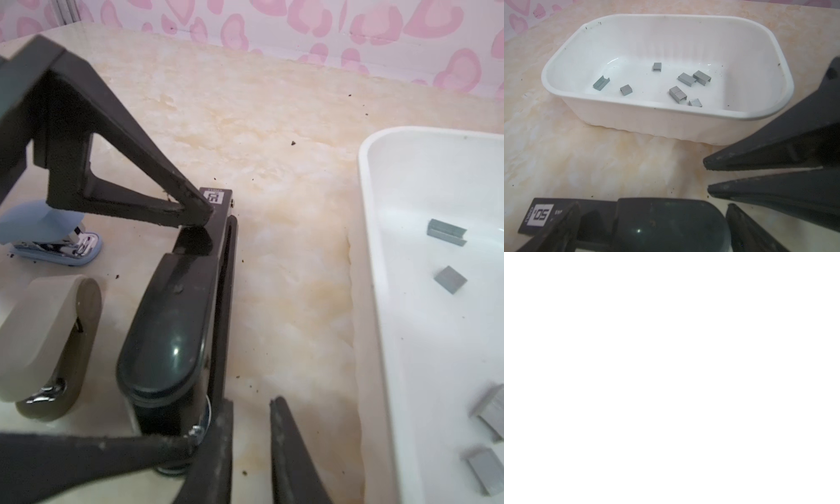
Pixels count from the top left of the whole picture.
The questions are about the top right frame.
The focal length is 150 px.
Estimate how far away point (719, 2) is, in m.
0.388
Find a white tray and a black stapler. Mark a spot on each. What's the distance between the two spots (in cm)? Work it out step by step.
White tray: at (547, 70), depth ≈ 16.3 cm
Black stapler: at (663, 224), depth ≈ 7.8 cm
Difference in the image plane ≈ 15.8 cm
Depth difference = 16.3 - 7.8 = 8.5 cm
Straight-line distance = sqrt(difference in the image plane^2 + depth difference^2) = sqrt(15.8^2 + 8.5^2) = 17.9 cm
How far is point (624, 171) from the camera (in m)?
0.161
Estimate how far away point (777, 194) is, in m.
0.070
